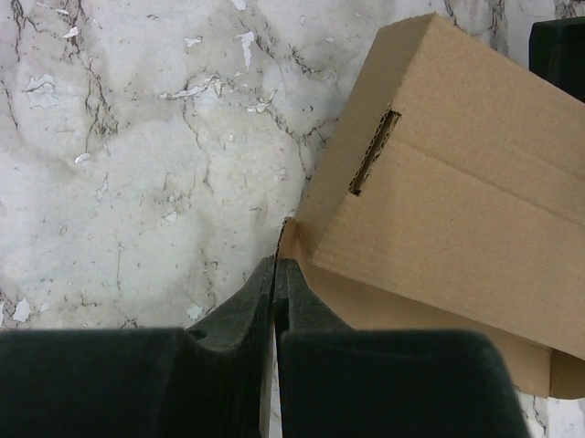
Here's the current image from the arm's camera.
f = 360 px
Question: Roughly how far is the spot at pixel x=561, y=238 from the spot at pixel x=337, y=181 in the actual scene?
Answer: They're about 96 millimeters apart.

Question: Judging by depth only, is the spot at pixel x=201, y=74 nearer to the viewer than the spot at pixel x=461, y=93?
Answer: no

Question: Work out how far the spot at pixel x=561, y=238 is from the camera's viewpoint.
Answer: 146 millimeters or so.

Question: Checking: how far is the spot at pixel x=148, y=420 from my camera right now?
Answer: I'd estimate 29 millimeters.

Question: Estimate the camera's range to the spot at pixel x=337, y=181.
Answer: 136 millimeters from the camera.

